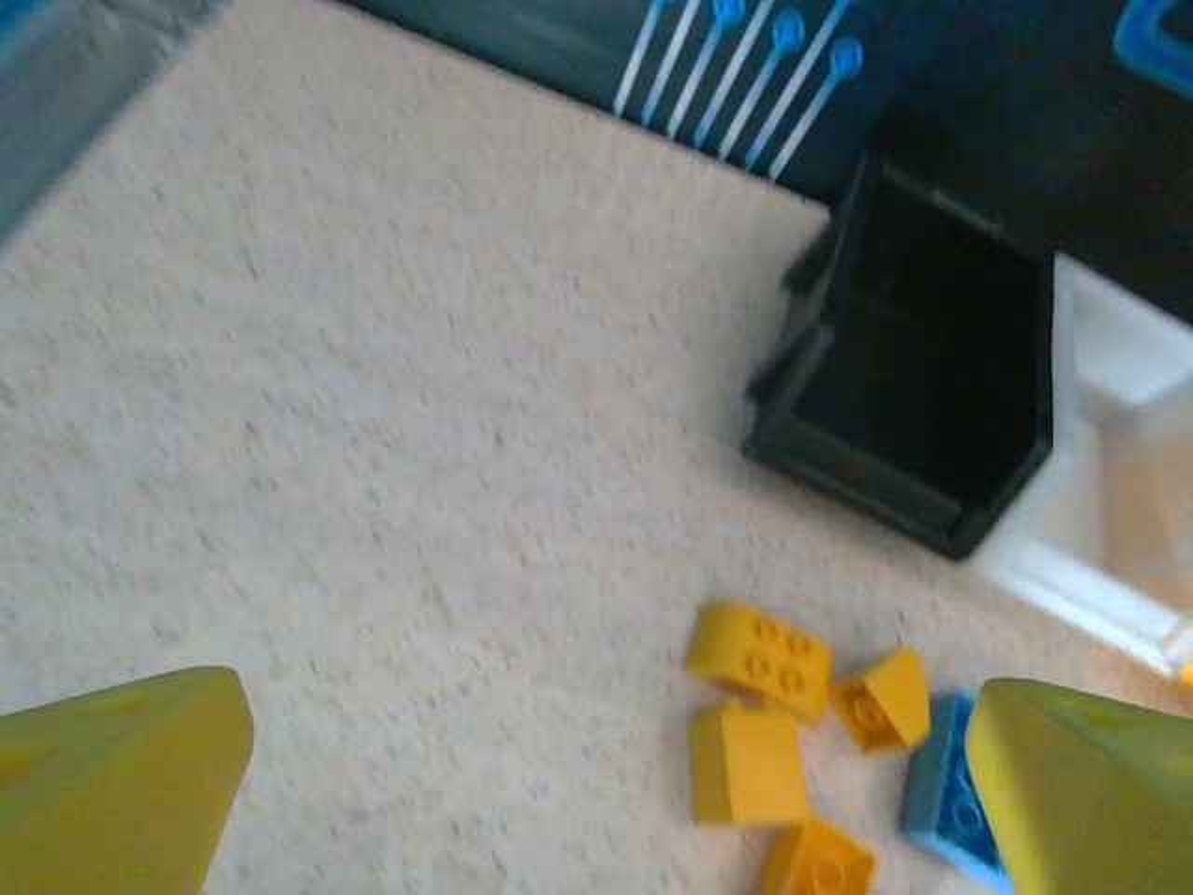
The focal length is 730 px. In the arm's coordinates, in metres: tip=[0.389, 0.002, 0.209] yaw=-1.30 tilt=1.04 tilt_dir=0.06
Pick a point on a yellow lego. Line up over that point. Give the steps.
Yellow lego: at (742, 651)
Where the gripper would land: (428, 810)
Offset right in the picture ≈ 0.118 m
Offset up in the picture ≈ 0.061 m
Picture right, in the arm's axes = (cos(yaw), sin(yaw)) = (cos(-1.30), sin(-1.30)) = (0.267, -0.964)
Picture up, in the arm's axes = (-sin(yaw), cos(yaw)) = (0.964, 0.267)
Move = offset right · picture right + offset up · picture up = 0.118 · (0.267, -0.964) + 0.061 · (0.964, 0.267) = (0.090, -0.097) m
Target = tip + move = (0.389, 0.002) + (0.090, -0.097) = (0.479, -0.095) m
Length of the move = √(0.090² + (-0.097)²) = 0.132 m
Lined up before the move (within 0.02 m)? 0.132 ≥ 0.02, so no
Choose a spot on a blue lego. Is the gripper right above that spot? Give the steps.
Blue lego: at (942, 819)
Where the gripper would land: (428, 810)
Offset right in the picture ≈ 0.199 m
Offset up in the picture ≈ 0.001 m
Picture right, in the arm's axes = (cos(yaw), sin(yaw)) = (cos(-1.30), sin(-1.30)) = (0.267, -0.964)
Picture up, in the arm's axes = (-sin(yaw), cos(yaw)) = (0.964, 0.267)
Move = offset right · picture right + offset up · picture up = 0.199 · (0.267, -0.964) + 0.001 · (0.964, 0.267) = (0.054, -0.192) m
Target = tip + move = (0.389, 0.002) + (0.054, -0.192) = (0.443, -0.190) m
Length of the move = √(0.054² + (-0.192)²) = 0.199 m
Lined up (within 0.02 m)? 0.199 ≥ 0.02, so no
